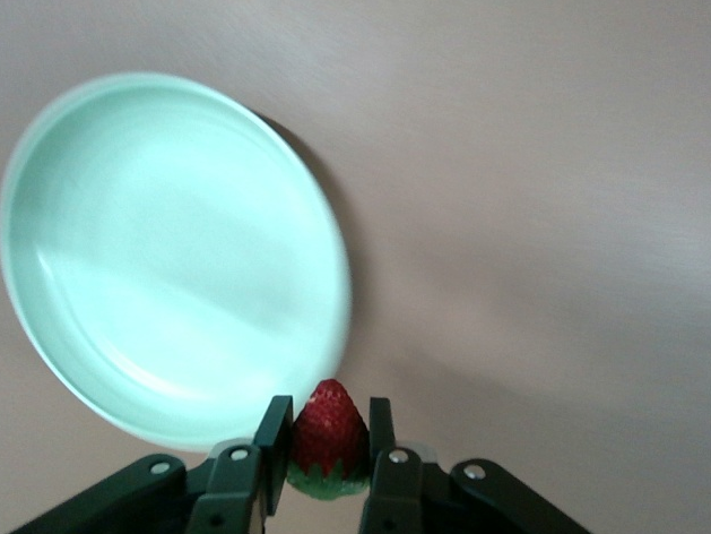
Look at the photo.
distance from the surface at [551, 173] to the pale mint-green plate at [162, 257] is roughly 21.1 centimeters
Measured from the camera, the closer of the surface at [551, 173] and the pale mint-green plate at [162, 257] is the surface at [551, 173].
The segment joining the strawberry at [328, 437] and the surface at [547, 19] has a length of 19.5 centimeters.
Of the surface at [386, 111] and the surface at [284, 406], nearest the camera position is the surface at [284, 406].
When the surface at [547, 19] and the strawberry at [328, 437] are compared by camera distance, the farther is the surface at [547, 19].
